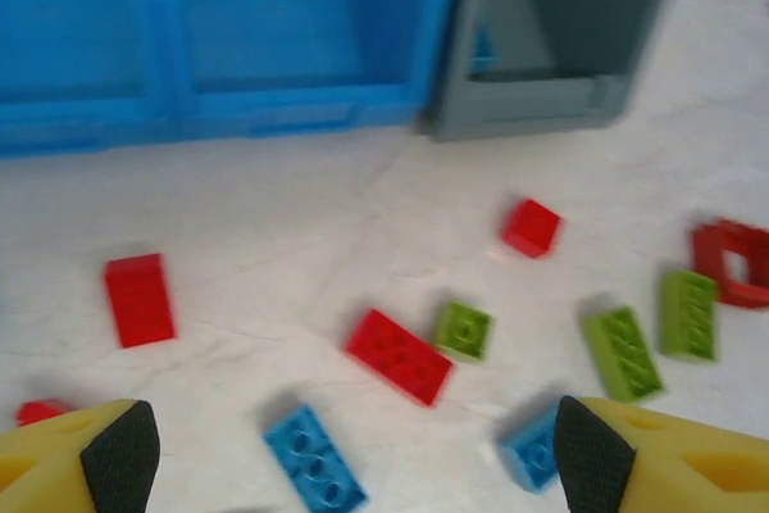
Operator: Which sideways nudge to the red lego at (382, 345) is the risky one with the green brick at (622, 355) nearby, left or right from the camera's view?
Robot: right
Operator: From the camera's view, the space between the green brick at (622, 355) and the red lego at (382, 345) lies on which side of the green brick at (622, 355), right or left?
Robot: left
